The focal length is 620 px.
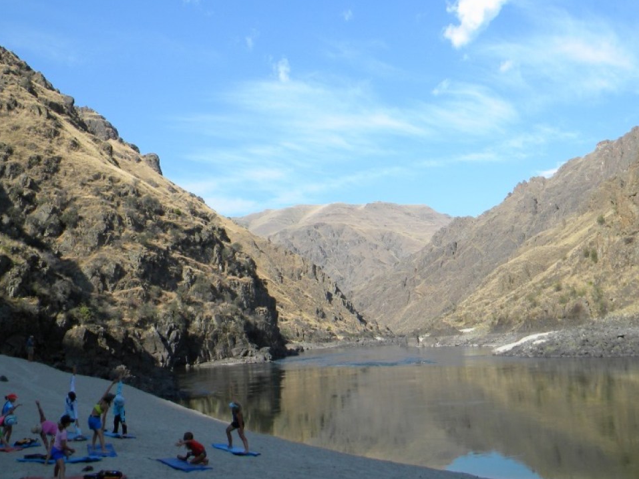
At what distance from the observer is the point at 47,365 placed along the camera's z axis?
42335mm

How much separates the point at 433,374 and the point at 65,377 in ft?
117

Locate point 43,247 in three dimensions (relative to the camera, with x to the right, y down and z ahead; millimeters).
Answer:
(-31440, 900, 71502)

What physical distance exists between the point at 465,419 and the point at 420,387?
16.3 m

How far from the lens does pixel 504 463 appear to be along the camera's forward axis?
80.1 feet

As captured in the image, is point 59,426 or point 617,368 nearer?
point 59,426

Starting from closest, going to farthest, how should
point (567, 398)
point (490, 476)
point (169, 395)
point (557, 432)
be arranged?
point (490, 476)
point (557, 432)
point (567, 398)
point (169, 395)

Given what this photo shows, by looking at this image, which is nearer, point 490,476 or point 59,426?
point 59,426

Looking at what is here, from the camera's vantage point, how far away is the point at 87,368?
4852 cm

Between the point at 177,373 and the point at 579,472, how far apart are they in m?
61.2

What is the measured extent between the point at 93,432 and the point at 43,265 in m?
39.5

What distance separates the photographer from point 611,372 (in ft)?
165

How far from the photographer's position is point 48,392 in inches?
1231

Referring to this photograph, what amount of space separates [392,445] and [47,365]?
2581cm

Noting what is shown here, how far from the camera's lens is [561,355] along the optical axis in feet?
227

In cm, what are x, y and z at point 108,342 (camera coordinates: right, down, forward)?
(-1947, 948, 5797)

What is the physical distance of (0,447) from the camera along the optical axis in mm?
17664

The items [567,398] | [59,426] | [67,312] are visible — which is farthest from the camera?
[67,312]

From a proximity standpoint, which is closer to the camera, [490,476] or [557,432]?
[490,476]

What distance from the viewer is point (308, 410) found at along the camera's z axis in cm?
4123

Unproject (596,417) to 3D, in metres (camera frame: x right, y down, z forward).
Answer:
(14.11, 9.07, 31.68)

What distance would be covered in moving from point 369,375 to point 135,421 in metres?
39.5

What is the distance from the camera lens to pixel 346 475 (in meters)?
19.9
